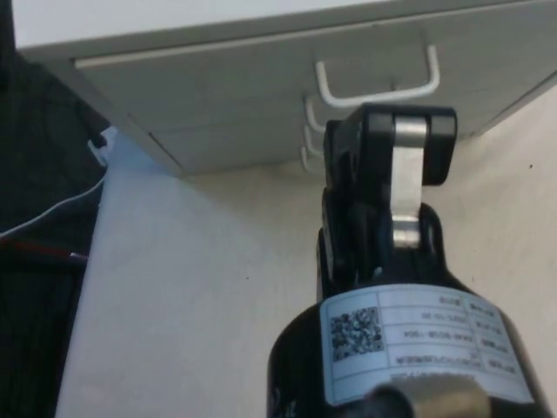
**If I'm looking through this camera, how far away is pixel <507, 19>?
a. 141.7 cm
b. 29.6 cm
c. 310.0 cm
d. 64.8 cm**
b. 29.6 cm

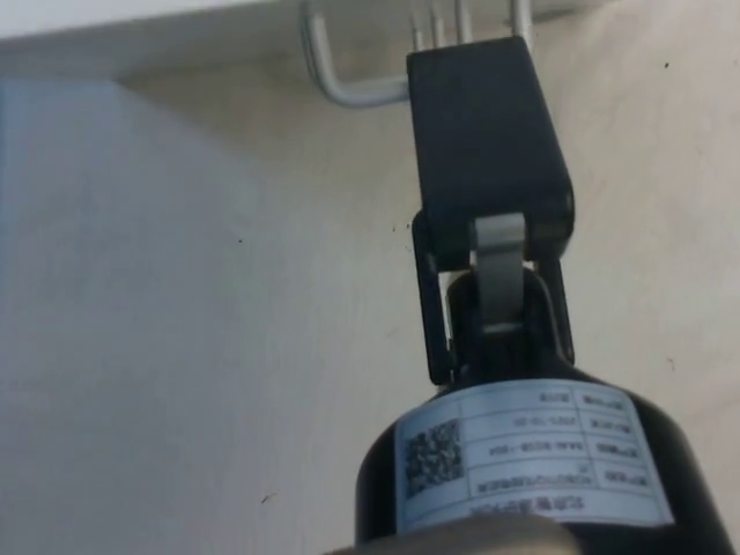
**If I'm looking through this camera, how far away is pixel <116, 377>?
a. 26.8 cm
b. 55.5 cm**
b. 55.5 cm

